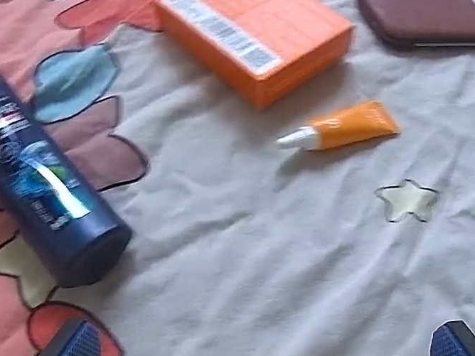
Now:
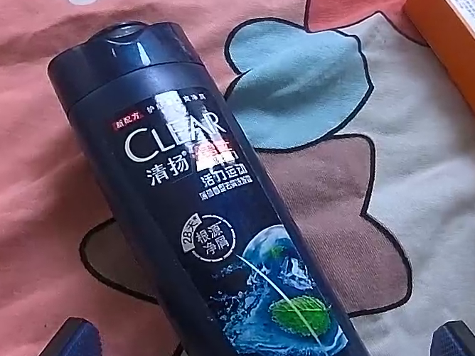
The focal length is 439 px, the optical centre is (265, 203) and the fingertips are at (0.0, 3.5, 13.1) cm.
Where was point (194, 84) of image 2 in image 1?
[1, 95]
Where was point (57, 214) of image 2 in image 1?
out of view
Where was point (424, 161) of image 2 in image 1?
[154, 96]
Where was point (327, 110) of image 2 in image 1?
[93, 89]
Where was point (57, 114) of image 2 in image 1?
out of view
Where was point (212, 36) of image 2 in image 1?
[26, 73]
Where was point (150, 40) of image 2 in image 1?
out of view
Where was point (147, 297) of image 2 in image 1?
[0, 209]
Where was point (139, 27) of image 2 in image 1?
out of view
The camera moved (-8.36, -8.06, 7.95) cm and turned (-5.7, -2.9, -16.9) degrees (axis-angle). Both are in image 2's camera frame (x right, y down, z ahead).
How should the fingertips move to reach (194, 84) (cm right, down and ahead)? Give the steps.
Match in image 1: (1, 95)
Lens distortion: too large to triangulate
Estimated depth ≈ 11.2 cm
Right of the camera = (x - centre x) · depth / focal length = (194 - 265) · 11.2 / 439 = -1.8 cm
Down from the camera = (y - centre y) · depth / focal length = (84 - 203) · 11.2 / 439 = -3.0 cm
From the fingertips = (right, down, depth) - fingertips = (-1.8, -3.0, 11.2) - (0.0, 3.5, 13.1) = (-1.8, -6.5, -1.9) cm
Would closing now pinch that exact spot? no
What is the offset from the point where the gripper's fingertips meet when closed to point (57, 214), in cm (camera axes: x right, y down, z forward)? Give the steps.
Match in image 1: out of view, so can't triangulate
Estimated depth ≈ 11.9 cm
Right of the camera ≈ -6.1 cm
Down from the camera ≈ 0.3 cm
From the fingertips = (right, down, depth) - fingertips = (-6.1, 0.3, 11.9) - (0.0, 3.5, 13.1) = (-6.1, -3.2, -1.2) cm
Would closing now pinch that exact spot? no
